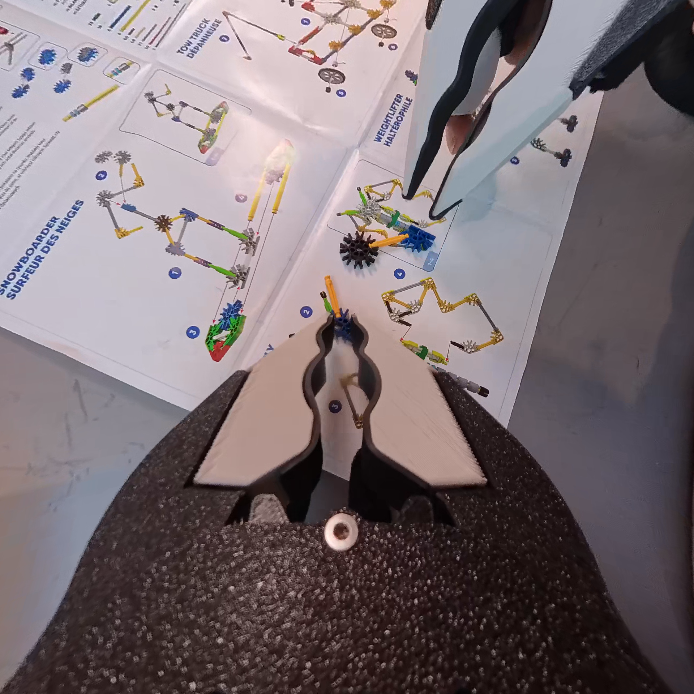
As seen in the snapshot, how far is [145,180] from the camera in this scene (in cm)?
17.4

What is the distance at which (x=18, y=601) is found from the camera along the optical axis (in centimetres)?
12.7

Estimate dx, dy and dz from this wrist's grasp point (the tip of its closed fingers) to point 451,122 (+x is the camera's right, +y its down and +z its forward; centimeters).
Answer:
(6.1, -11.7, 1.8)

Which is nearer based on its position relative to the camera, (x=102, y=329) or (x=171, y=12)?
(x=102, y=329)

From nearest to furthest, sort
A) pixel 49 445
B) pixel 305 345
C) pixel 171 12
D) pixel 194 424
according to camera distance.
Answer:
1. pixel 194 424
2. pixel 305 345
3. pixel 49 445
4. pixel 171 12

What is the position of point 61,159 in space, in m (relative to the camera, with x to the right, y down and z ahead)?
(-0.169, -0.111, 0.172)

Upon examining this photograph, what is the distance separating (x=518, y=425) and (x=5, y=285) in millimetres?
286

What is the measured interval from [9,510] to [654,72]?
0.48m

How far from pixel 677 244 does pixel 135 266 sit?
337 millimetres

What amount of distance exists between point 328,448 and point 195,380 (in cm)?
7.8

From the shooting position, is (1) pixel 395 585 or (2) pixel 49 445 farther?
(2) pixel 49 445

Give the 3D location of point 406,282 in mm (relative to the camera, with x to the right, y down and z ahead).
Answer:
(36, -39, 173)

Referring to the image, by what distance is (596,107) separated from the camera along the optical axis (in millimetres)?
212

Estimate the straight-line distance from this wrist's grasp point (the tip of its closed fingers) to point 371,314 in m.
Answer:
0.02

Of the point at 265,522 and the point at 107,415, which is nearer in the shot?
the point at 265,522

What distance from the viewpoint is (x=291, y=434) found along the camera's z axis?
2.95 inches

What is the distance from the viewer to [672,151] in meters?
0.21

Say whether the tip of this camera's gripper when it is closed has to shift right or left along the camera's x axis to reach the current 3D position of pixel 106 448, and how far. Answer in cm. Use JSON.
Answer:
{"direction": "left", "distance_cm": 11.8}

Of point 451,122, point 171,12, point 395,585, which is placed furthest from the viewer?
point 171,12

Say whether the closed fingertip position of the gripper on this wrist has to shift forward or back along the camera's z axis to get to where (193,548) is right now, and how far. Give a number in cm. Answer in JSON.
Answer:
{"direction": "back", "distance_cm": 10.3}

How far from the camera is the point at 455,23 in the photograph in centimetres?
12.1

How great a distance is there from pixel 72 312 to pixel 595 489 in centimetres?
29.3

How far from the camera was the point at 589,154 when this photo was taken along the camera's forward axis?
7.98 inches

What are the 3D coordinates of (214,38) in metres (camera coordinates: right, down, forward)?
(-0.091, -0.211, 0.200)

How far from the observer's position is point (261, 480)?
6.4 cm

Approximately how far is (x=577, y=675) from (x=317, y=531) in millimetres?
39

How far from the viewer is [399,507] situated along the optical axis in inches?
2.88
